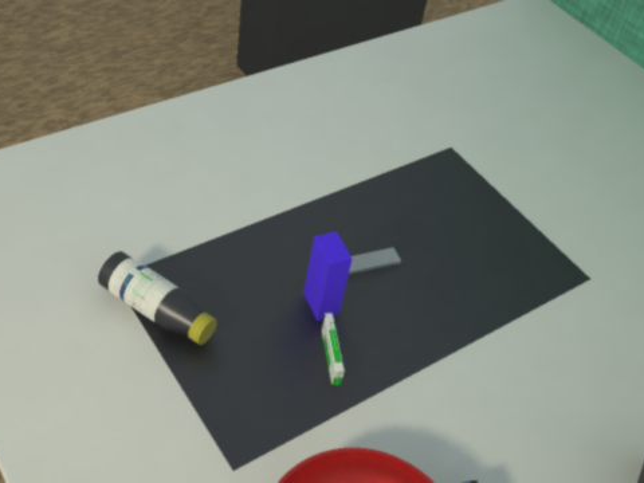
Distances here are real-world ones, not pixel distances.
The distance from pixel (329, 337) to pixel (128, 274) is 217 mm.
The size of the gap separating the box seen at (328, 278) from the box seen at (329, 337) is 10 mm.
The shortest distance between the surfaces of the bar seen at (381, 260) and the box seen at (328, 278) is 27 mm.
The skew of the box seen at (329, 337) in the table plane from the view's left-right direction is 81°.
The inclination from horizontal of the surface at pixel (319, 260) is 89°.
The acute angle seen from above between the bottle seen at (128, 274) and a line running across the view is 34°.
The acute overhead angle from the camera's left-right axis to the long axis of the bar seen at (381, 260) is 22°.
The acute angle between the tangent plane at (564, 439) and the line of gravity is 90°.
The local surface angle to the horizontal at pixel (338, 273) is 90°.
